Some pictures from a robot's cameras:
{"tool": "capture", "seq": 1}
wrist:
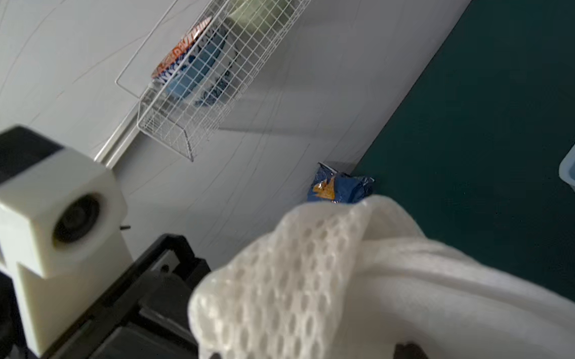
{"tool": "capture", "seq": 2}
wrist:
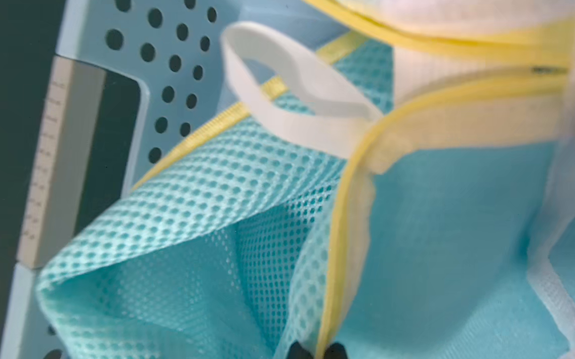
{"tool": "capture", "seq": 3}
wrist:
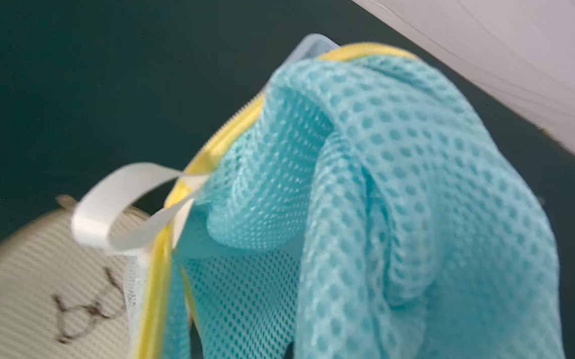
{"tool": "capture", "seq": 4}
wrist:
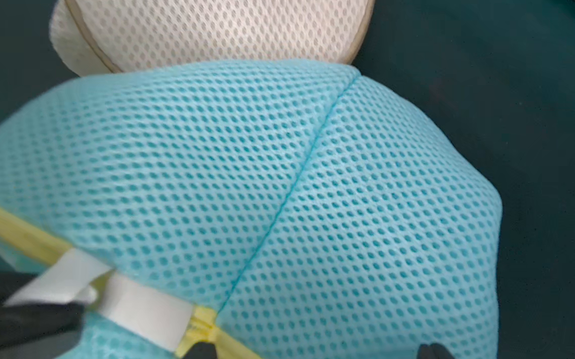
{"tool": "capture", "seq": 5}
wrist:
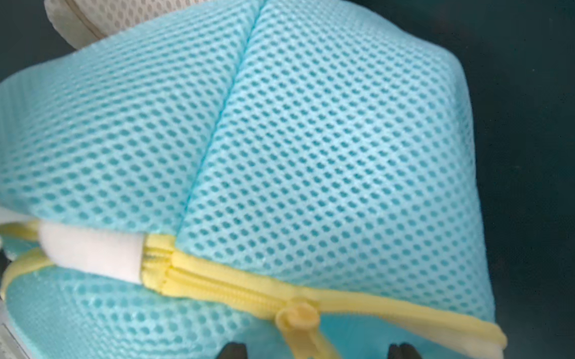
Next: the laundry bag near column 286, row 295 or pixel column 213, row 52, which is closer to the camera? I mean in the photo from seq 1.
laundry bag near column 286, row 295
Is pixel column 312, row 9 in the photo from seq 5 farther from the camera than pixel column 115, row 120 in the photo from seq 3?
No
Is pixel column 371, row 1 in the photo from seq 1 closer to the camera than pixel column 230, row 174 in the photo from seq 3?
No
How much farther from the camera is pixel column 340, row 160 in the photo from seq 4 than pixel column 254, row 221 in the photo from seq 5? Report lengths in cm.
2.3
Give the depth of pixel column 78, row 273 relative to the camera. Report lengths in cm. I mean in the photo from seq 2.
11.1
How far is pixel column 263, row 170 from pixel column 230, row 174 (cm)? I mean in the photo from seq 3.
1.3
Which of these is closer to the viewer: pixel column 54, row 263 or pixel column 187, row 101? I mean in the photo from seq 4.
pixel column 54, row 263
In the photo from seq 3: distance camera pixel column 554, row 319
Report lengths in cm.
7.9
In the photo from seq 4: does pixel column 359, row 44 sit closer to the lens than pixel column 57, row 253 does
No
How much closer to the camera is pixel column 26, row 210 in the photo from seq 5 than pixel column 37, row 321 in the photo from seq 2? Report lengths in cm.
5.0
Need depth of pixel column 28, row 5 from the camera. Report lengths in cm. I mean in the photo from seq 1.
50.9
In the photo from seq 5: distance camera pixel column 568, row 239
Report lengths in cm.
15.7
